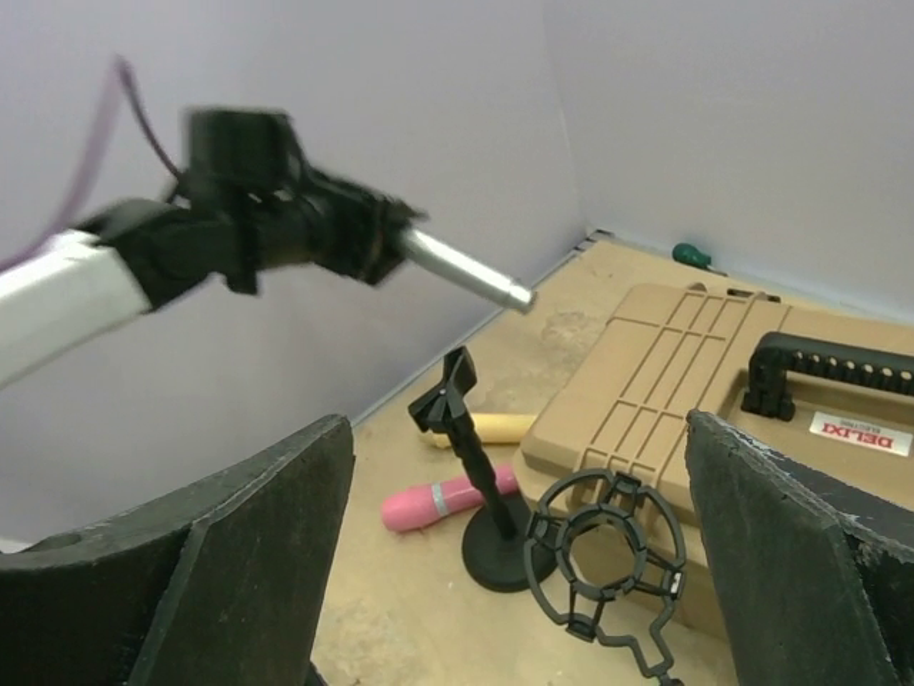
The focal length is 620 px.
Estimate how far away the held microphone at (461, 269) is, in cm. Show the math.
Physical size ≈ 13.5 cm
Opposite edges: (402, 237), (530, 307)
Size in pixels = √((530 - 402)² + (307 - 237)²) = 146 px
Depth = focal length × physical size / size in pixels = 620 × 13.5 / 146 = 57.3 cm
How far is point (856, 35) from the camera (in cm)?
60.6
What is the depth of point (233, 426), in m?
0.799
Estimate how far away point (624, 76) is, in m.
0.846
